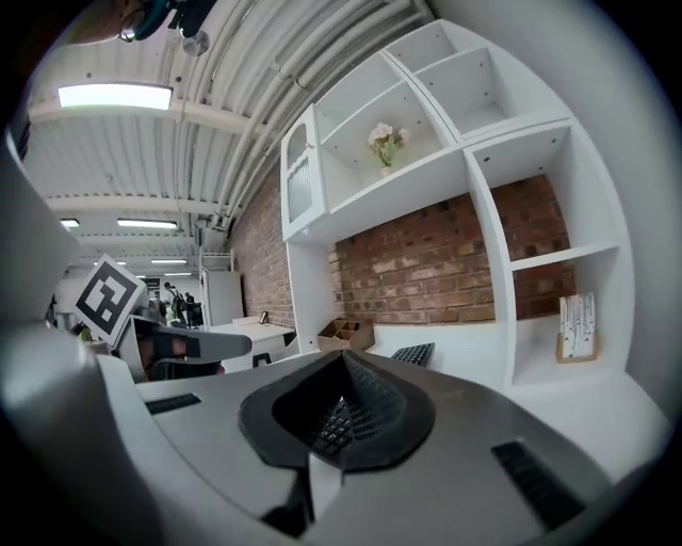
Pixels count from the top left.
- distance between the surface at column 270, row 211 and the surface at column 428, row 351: 1876 millimeters.
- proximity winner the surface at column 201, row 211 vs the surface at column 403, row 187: The surface at column 403, row 187.
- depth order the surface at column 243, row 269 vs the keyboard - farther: The surface at column 243, row 269.
